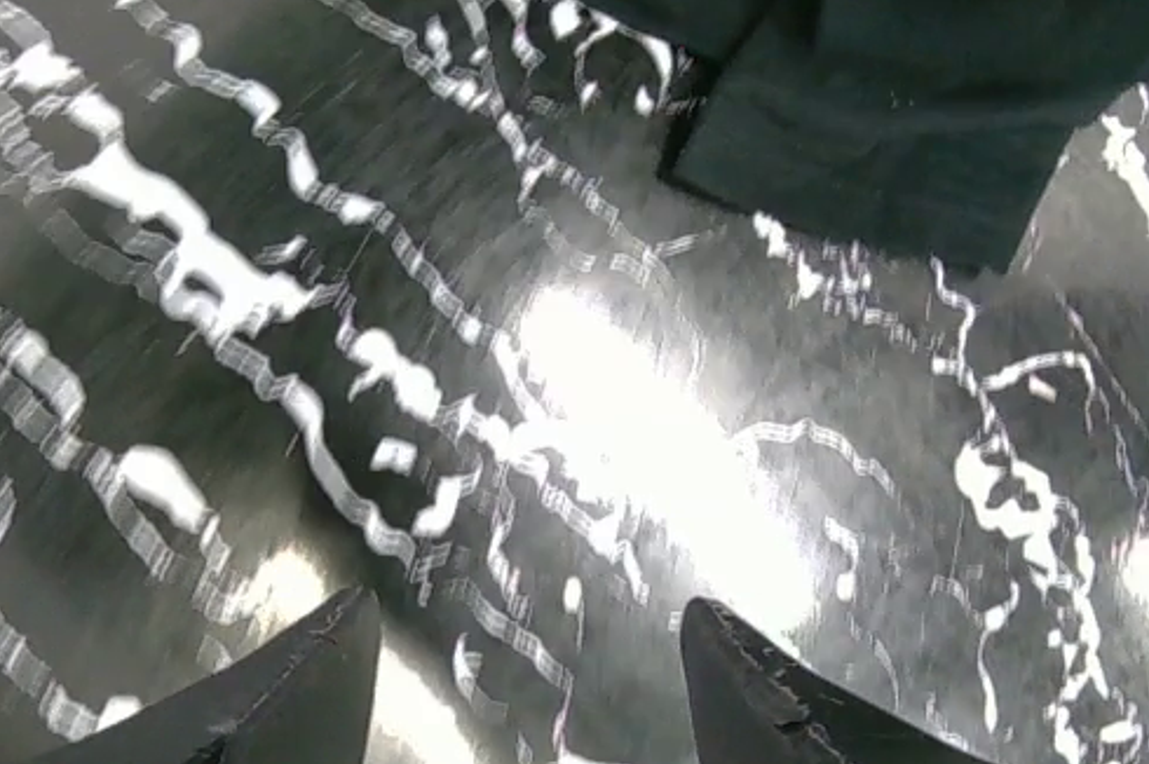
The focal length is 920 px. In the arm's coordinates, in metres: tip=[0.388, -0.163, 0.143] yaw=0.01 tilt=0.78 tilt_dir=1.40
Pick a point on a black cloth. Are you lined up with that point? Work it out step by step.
Black cloth: pixel (901, 94)
Where the gripper would land if it went straight down: (463, 529)
Gap right in the picture: about 0.130 m
Gap up in the picture: about 0.131 m
Picture right, in the arm's axes = (cos(yaw), sin(yaw)) = (cos(0.01), sin(0.01)) = (1.000, 0.010)
Picture up, in the arm's axes = (-sin(yaw), cos(yaw)) = (-0.010, 1.000)
Move = gap right * picture right + gap up * picture up = 0.130 * (1.000, 0.010) + 0.131 * (-0.010, 1.000) = (0.129, 0.132) m
Target = tip + move = (0.388, -0.163) + (0.129, 0.132) = (0.517, -0.031) m
Distance to move = sqrt(0.129^2 + 0.132^2) = 0.185 m
Lined up (within 0.02 m)? 0.185 >= 0.02, so no
